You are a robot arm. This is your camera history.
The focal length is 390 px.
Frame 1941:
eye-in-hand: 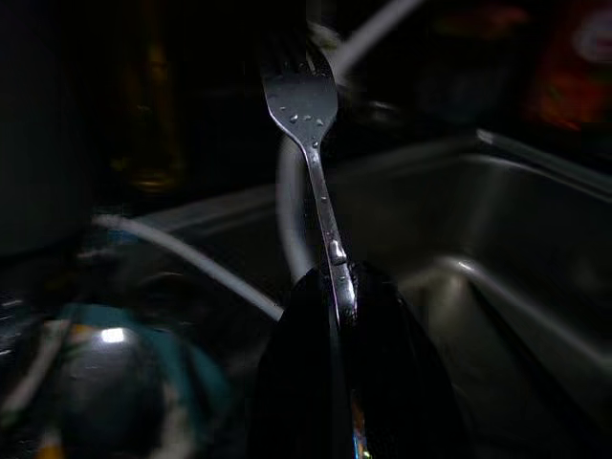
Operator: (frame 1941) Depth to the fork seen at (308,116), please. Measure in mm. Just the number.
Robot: 134
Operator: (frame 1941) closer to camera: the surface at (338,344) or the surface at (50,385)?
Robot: surface at (338,344)
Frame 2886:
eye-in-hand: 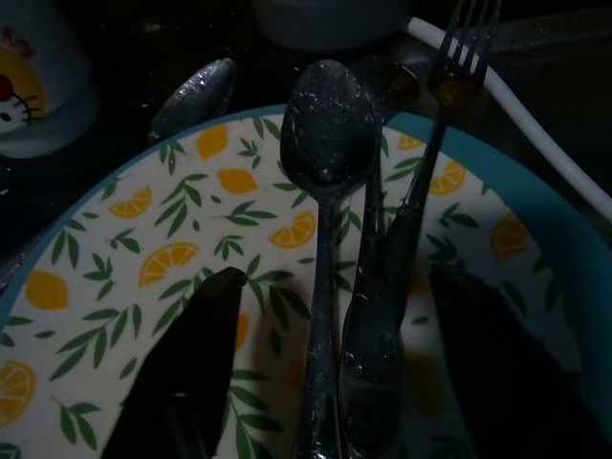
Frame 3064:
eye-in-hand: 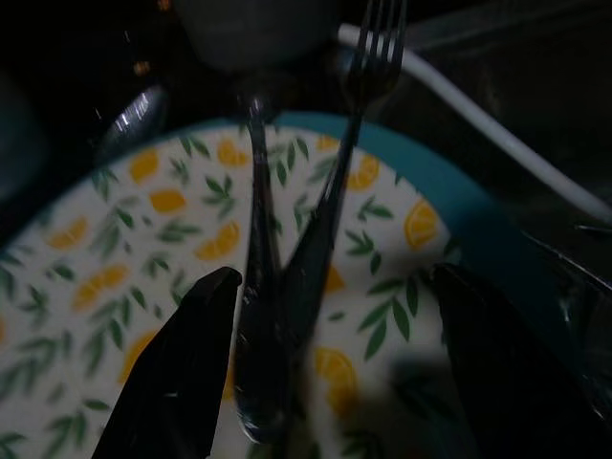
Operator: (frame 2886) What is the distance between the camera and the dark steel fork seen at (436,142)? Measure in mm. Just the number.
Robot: 159
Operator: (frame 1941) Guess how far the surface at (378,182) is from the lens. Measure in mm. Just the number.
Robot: 468
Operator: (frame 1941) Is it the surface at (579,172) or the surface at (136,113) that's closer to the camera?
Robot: surface at (136,113)
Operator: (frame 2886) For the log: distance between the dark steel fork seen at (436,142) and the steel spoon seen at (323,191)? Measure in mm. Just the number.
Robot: 51
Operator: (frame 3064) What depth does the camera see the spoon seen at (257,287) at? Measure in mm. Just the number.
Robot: 127
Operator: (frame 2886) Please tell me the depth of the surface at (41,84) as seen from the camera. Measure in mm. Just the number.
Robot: 199
